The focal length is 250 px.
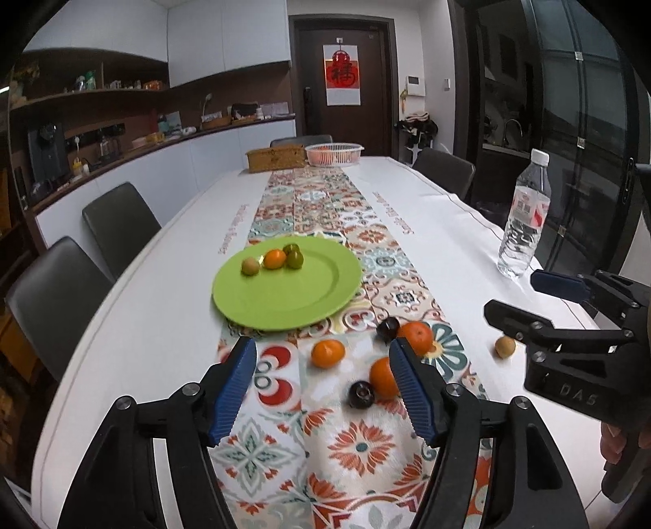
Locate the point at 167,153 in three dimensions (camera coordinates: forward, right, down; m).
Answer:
(1.294, -1.038, -0.826)

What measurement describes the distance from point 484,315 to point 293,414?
184 millimetres

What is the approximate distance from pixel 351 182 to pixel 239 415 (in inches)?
29.81

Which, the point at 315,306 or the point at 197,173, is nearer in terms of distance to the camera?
the point at 315,306

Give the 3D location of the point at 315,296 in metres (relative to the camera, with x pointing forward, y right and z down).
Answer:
(0.337, -0.010, 0.026)

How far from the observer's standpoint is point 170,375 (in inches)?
9.50

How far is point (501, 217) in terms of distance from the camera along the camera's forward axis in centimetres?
174.1

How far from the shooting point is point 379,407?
0.21 meters

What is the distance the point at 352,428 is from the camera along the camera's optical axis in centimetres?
19.6

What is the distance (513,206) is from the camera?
30.3cm

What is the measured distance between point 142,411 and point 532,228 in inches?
18.22

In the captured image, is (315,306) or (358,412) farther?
(315,306)

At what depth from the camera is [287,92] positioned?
68.20 inches

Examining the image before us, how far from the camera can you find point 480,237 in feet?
1.52

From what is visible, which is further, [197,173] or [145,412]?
[197,173]

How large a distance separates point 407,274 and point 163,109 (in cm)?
254.9

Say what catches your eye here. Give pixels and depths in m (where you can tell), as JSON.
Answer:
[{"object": "small tan fruit", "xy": [505, 347], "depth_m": 0.221}, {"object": "water bottle", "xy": [525, 220]}, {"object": "wicker box", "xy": [276, 158], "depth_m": 0.992}, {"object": "green plate", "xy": [285, 297], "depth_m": 0.338}]

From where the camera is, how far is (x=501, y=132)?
189.6cm
